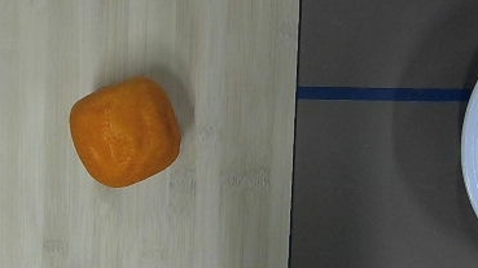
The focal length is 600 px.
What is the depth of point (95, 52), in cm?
45.5
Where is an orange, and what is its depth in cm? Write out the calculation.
Pixel: (125, 132)
Edge pixels: (77, 151), (175, 114)
Size in the image = sqrt((175 - 77)^2 + (151 - 114)^2) = 105 px
True size: about 7.0 cm
Depth = focal length * true size / size in the image = 600 * 7.0 / 105 = 40.0 cm
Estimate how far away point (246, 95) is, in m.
0.46
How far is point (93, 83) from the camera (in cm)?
45.6
